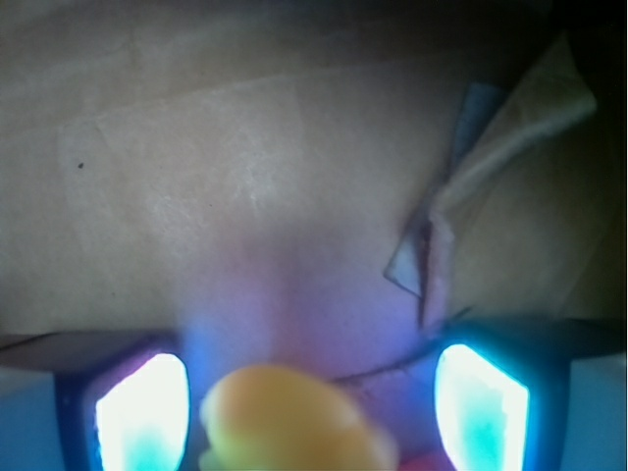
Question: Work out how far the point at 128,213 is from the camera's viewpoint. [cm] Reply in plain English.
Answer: The point at 128,213 lies at roughly 6.2 cm from the camera.

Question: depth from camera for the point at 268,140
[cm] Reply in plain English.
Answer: The depth of the point at 268,140 is 6.5 cm.

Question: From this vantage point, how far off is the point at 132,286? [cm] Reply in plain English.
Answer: The estimated depth of the point at 132,286 from the camera is 6.2 cm.

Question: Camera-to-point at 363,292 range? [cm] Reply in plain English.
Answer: The point at 363,292 is at a depth of 6.6 cm.

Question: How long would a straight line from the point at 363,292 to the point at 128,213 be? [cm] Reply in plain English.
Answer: The Euclidean distance from the point at 363,292 to the point at 128,213 measures 4.9 cm.

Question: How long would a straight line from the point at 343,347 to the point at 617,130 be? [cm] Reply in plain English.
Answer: Straight-line distance, the point at 343,347 to the point at 617,130: 8.7 cm.

